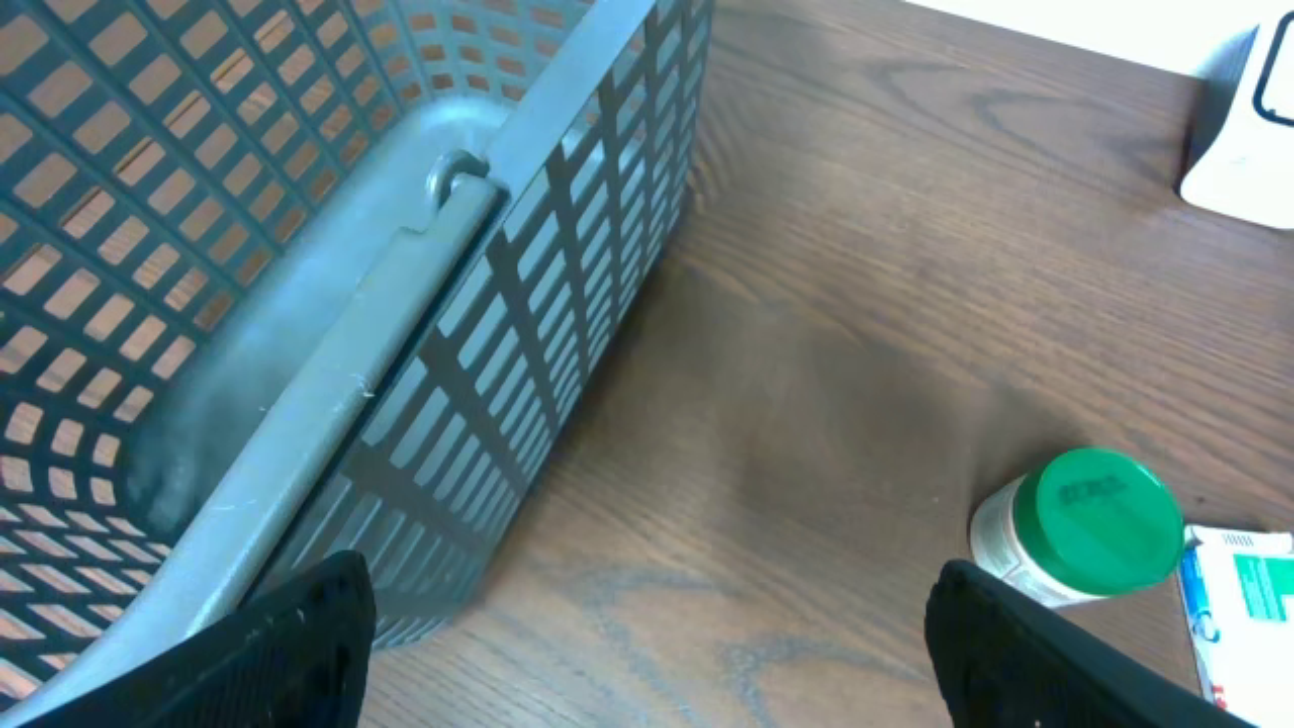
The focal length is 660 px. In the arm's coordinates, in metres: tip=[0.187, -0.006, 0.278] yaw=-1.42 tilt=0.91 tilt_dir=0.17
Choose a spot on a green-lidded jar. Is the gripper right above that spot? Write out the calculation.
Green-lidded jar: at (1076, 532)
Spot straight below the gripper: (656, 662)
Gap right in the picture ≈ 0.192 m
Gap up in the picture ≈ 0.053 m
Picture right, in the arm's axes = (cos(yaw), sin(yaw)) = (cos(-1.42), sin(-1.42)) = (0.150, -0.989)
Picture up, in the arm's axes = (-sin(yaw), cos(yaw)) = (0.989, 0.150)
Move = gap right × picture right + gap up × picture up = 0.192 × (0.150, -0.989) + 0.053 × (0.989, 0.150) = (0.081, -0.182) m
Goal = tip + move = (0.187, -0.006) + (0.081, -0.182) = (0.268, -0.188) m
Distance to move = √(0.081² + (-0.182)²) = 0.199 m
Lined up (within 0.02 m)? 0.199 ≥ 0.02, so no
